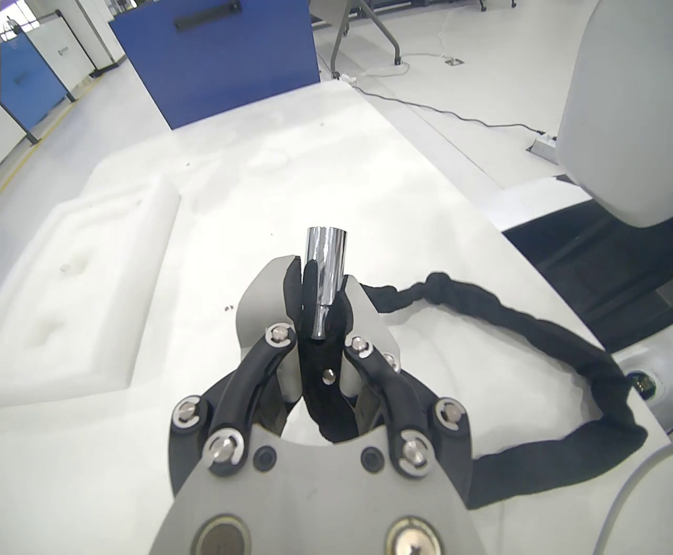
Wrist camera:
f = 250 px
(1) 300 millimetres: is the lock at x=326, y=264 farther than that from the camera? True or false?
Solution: false
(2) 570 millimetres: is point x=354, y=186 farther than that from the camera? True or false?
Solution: false
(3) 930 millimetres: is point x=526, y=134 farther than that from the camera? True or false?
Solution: true
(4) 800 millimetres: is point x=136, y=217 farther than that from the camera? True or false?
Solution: false
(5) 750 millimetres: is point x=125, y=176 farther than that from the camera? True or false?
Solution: false
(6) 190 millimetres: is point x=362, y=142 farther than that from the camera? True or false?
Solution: true
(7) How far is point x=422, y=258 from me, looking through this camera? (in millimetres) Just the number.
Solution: 250
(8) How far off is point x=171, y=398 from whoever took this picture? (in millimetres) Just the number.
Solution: 213
